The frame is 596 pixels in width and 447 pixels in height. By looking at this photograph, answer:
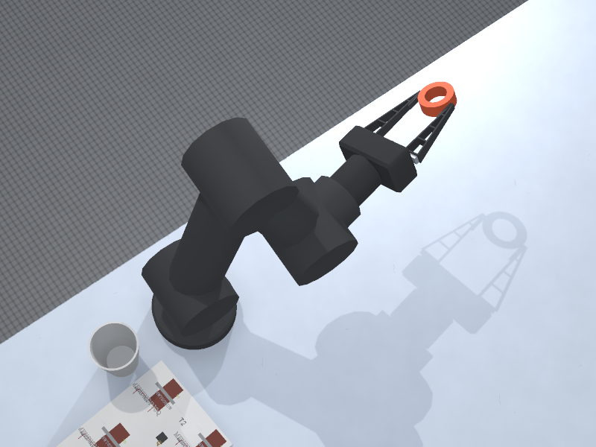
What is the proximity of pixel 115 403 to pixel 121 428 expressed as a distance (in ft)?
0.125

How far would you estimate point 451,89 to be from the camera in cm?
133.9

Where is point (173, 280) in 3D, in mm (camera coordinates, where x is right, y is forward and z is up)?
(-173, 1324, -79)

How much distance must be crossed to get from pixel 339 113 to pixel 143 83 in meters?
0.491

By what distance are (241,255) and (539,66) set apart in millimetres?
629

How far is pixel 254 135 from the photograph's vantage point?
1.136 metres

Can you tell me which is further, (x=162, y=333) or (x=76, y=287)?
(x=76, y=287)

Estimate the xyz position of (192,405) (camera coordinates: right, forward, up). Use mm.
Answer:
(-158, 1427, -273)

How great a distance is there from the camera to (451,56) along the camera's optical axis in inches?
66.11

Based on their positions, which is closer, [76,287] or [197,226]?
[197,226]

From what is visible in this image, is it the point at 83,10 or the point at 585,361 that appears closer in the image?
the point at 585,361

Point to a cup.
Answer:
[115,348]

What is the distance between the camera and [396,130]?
63.87 inches

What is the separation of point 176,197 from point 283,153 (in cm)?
27.7

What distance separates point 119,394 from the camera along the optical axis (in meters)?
1.430

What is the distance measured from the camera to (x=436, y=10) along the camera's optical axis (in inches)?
97.29

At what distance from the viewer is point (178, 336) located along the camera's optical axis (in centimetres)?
144.0

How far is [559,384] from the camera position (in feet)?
4.832
